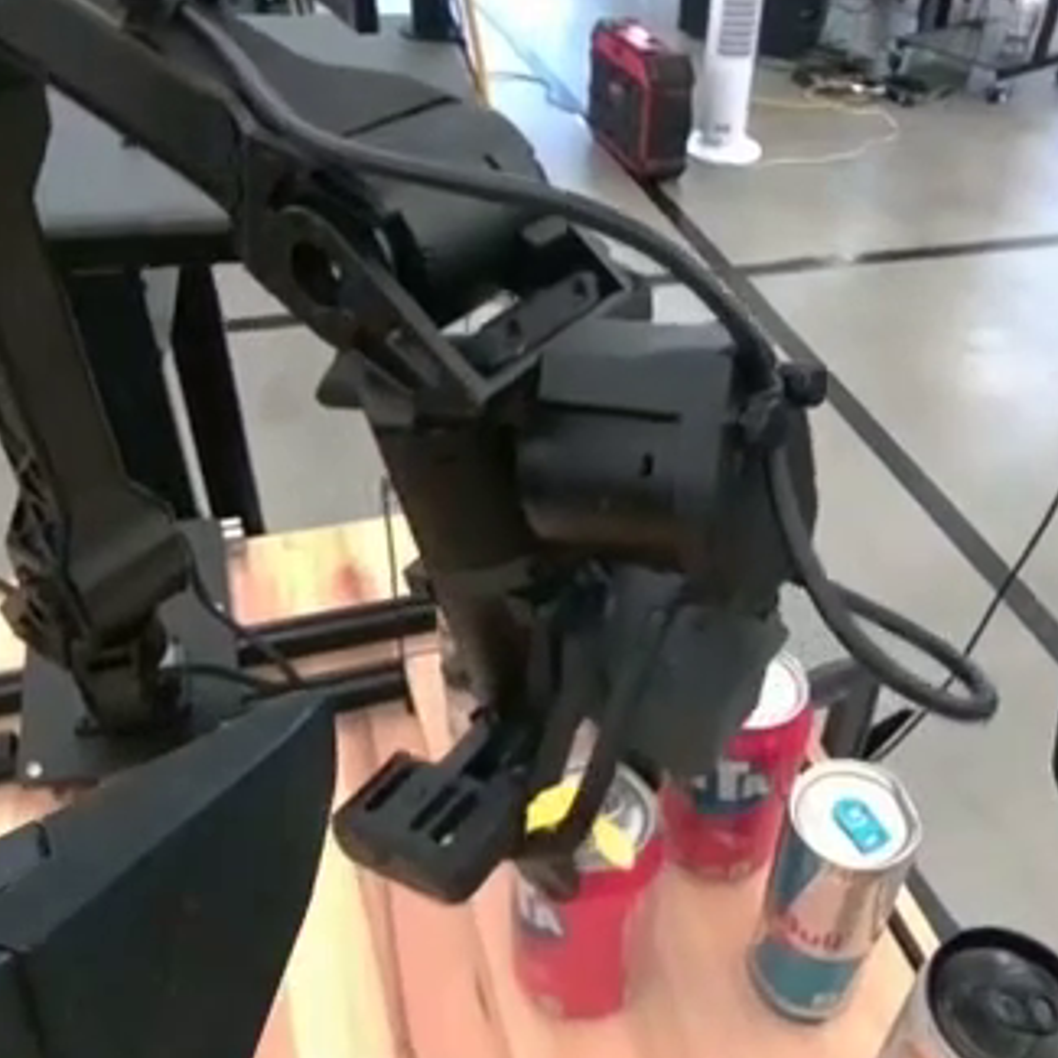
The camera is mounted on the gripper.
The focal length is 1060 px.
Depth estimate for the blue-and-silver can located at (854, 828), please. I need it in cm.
41.6 cm.
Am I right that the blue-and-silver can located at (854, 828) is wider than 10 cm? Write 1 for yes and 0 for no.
0
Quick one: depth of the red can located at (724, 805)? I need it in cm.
49.6 cm.
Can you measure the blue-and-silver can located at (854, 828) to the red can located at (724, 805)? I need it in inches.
3.6 in.
